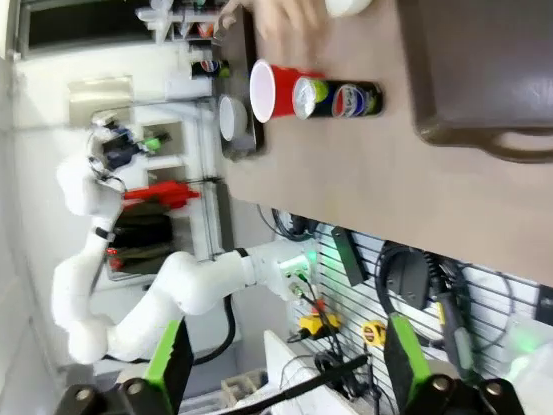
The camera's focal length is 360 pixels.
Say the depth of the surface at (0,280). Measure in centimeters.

About 271 cm.

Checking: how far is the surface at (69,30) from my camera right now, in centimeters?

About 353 cm.

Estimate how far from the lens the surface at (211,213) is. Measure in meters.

About 4.51 m.

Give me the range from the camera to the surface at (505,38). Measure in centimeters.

About 27 cm.

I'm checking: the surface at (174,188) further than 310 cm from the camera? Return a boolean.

True

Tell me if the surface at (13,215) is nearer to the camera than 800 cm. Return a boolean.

True

